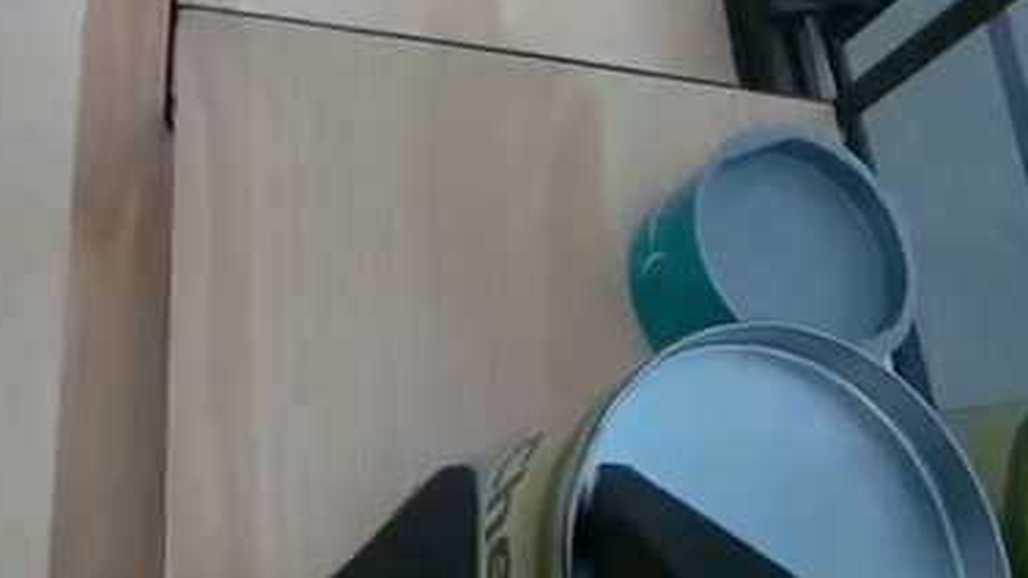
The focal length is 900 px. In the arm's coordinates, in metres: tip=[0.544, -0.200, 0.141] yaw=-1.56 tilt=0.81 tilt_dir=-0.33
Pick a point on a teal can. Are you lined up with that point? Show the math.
Teal can: at (777, 256)
Where the gripper would land if lowered straight down: (542, 513)
Error right in the picture ≈ 0.092 m
Error up in the picture ≈ 0.082 m
Picture right, in the arm's axes = (cos(yaw), sin(yaw)) = (cos(-1.56), sin(-1.56)) = (0.011, -1.000)
Picture up, in the arm's axes = (-sin(yaw), cos(yaw)) = (1.000, 0.011)
Move = error right × picture right + error up × picture up = 0.092 × (0.011, -1.000) + 0.082 × (1.000, 0.011) = (0.083, -0.091) m
New position = tip + move = (0.544, -0.200) + (0.083, -0.091) = (0.627, -0.291) m
Distance to move = √(0.083² + (-0.091)²) = 0.123 m
Lined up (within 0.02 m)? 0.123 ≥ 0.02, so no
